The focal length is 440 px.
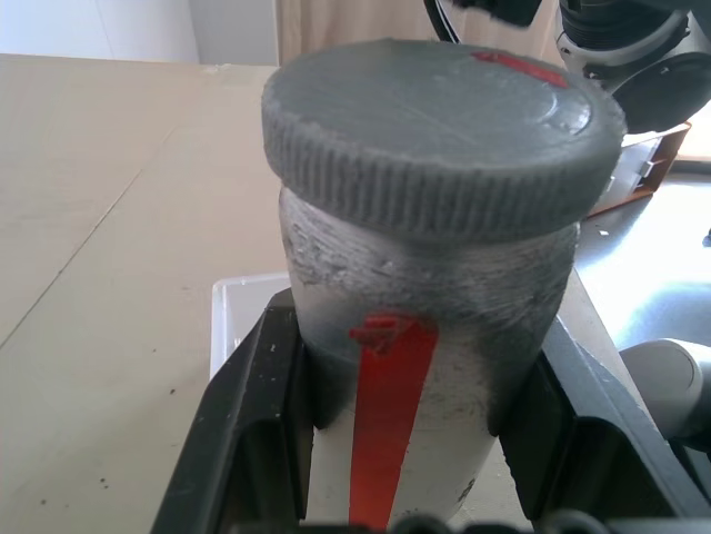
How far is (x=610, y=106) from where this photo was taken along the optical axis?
0.06 m

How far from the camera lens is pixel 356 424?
69 mm

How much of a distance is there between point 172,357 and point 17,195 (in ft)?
0.86

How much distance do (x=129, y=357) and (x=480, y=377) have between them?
0.26 metres

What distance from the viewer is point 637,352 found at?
0.40 m

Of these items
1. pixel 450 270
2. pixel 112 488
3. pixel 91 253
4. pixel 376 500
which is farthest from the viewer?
pixel 91 253

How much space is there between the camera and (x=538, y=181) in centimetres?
5.2

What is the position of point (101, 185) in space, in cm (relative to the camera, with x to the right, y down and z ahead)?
(-24.0, -7.9, 40.9)

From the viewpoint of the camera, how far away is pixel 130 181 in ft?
1.36

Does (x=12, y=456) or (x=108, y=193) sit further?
(x=108, y=193)

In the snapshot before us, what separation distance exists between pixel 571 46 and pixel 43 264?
388mm

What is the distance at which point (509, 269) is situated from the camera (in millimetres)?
55

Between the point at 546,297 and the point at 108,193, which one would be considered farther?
the point at 108,193

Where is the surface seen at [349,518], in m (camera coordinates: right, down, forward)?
(-0.001, 0.052, 0.090)

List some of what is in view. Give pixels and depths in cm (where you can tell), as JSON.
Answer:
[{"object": "lid", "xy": [439, 127]}, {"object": "jar", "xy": [428, 335], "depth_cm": 5.8}]

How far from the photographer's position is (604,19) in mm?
233

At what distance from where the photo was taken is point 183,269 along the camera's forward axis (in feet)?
1.07

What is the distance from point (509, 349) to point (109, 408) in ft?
0.81
